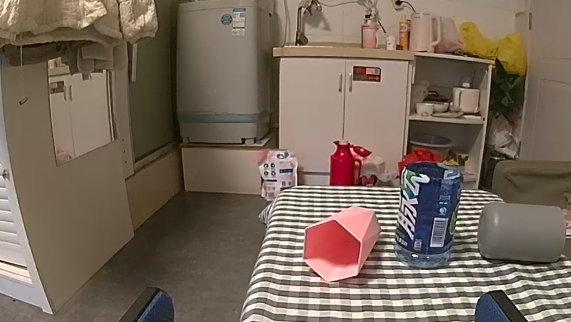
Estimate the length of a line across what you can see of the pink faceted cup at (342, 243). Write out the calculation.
True size ~ 7.0 cm
Opposite edges: (330, 216), (356, 275)
Size in pixels = sqrt((356 - 330)**2 + (275 - 216)**2) = 64 px
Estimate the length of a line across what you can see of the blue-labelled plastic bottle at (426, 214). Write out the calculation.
True size ~ 6.7 cm
Opposite edges: (397, 211), (456, 217)
Size in pixels = sqrt((456 - 397)**2 + (217 - 211)**2) = 59 px
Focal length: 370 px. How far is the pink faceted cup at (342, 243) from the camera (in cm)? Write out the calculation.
Depth = focal length * true size / size in pixels = 370 * 7.0 / 64 = 40.5 cm
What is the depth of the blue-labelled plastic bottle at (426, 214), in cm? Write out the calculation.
Depth = focal length * true size / size in pixels = 370 * 6.7 / 59 = 42.0 cm
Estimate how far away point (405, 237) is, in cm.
40.7
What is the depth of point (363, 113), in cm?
197.6
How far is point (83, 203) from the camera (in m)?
1.131
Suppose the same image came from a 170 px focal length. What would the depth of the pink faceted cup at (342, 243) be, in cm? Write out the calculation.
Depth = focal length * true size / size in pixels = 170 * 7.0 / 64 = 18.6 cm
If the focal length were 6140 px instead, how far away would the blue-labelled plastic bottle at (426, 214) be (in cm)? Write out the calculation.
Depth = focal length * true size / size in pixels = 6140 * 6.7 / 59 = 697.3 cm
